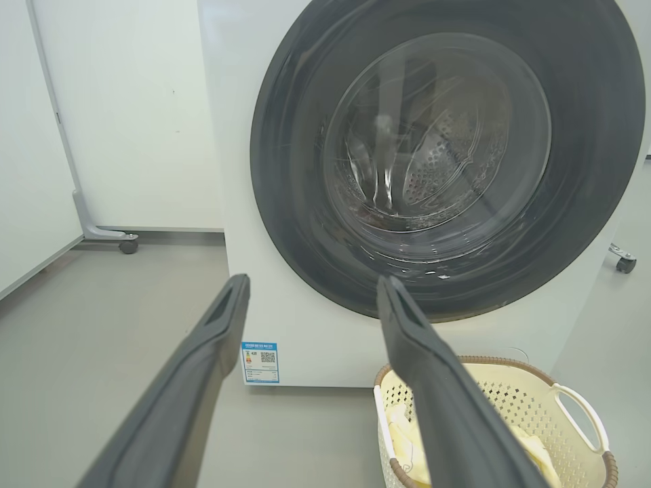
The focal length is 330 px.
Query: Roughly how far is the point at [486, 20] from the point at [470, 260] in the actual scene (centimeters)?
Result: about 30.8 centimeters
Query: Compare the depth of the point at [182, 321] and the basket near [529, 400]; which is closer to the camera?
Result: the basket near [529, 400]
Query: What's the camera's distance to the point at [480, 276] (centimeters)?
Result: about 49.8 centimeters
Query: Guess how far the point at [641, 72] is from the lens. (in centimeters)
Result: about 36.1 centimeters
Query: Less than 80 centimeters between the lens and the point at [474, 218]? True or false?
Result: true
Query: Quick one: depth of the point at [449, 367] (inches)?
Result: about 2.9 inches
